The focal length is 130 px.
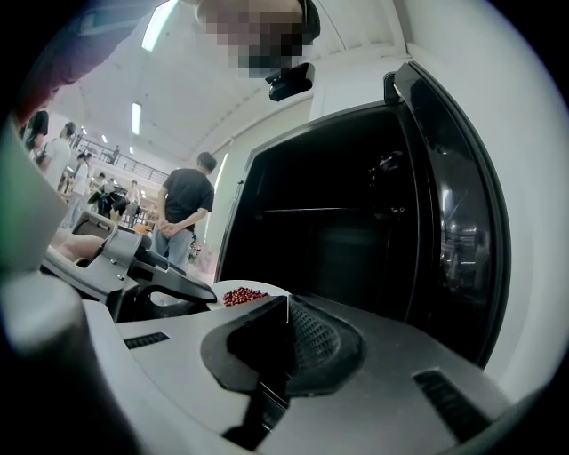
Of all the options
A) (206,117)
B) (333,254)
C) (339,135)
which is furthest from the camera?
(206,117)

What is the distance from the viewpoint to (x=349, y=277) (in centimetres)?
43.8

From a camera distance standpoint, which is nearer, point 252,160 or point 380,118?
point 380,118

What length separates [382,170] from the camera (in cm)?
18.5

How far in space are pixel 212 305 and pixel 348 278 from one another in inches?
17.32

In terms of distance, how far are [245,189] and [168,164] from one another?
4.699 metres

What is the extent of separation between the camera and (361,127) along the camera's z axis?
7.64 inches

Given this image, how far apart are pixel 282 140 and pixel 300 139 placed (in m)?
0.049

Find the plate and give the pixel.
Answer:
(266,289)

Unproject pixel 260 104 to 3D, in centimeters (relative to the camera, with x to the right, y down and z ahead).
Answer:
(-42.4, -201.0, 170.4)

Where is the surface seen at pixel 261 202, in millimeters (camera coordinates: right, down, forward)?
(-69, -73, 373)

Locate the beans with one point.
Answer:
(245, 296)

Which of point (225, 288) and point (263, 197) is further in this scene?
point (263, 197)

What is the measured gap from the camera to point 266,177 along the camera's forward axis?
382 mm

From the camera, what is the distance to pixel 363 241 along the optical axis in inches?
17.31

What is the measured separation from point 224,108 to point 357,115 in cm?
276.7

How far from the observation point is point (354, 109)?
0.182m

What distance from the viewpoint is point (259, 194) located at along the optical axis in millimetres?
368

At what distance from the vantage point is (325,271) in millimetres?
498

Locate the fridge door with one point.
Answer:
(461, 222)
